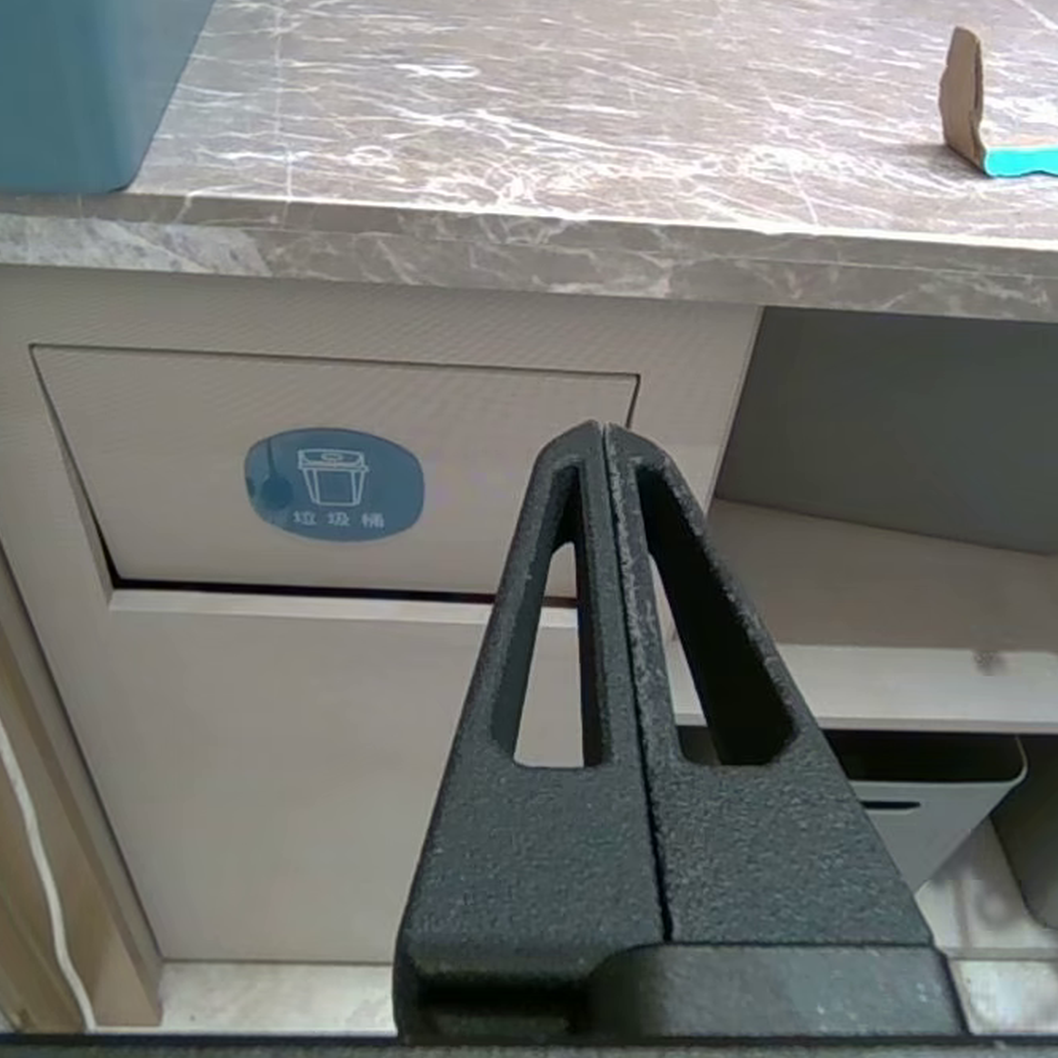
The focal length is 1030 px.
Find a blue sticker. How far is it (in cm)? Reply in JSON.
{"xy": [331, 482], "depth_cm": 59.6}
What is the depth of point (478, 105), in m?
0.492
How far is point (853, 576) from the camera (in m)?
0.871
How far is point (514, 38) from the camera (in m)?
0.558
